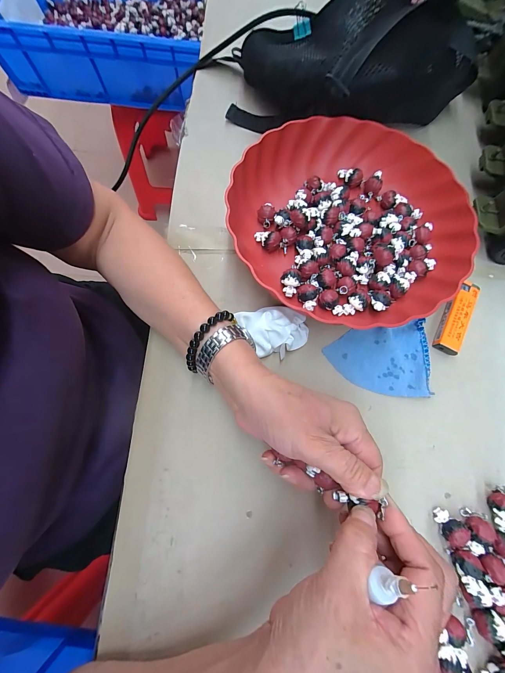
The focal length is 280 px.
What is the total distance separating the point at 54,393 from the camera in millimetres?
207

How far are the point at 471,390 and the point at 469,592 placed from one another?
0.169m

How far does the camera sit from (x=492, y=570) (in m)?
0.227

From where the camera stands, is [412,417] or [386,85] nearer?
[412,417]

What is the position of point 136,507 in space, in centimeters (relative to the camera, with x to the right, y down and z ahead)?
(-10.3, 15.1, 24.5)

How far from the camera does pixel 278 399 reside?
196 millimetres

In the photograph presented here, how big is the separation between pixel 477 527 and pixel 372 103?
44.1 centimetres

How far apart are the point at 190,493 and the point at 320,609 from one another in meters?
0.135

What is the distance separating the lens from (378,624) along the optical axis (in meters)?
0.146

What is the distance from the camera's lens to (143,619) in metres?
0.225

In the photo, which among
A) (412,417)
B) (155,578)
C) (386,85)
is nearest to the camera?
(155,578)

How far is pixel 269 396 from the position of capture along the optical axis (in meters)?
0.197

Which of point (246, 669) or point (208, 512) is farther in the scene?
point (208, 512)

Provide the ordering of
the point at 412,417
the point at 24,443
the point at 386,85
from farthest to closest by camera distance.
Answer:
the point at 386,85, the point at 412,417, the point at 24,443

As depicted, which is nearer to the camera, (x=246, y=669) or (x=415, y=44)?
(x=246, y=669)

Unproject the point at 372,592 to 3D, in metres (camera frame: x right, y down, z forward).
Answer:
(0.066, 0.141, 0.152)

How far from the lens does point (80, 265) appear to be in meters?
0.287

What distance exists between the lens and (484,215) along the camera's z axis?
0.297 meters

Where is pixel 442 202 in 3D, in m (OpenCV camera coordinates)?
(0.209, -0.147, 0.305)

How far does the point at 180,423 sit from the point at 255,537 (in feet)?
0.386

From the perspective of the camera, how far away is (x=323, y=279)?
282mm

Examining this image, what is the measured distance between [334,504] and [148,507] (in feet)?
0.524

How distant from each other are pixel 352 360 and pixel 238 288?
14.1cm
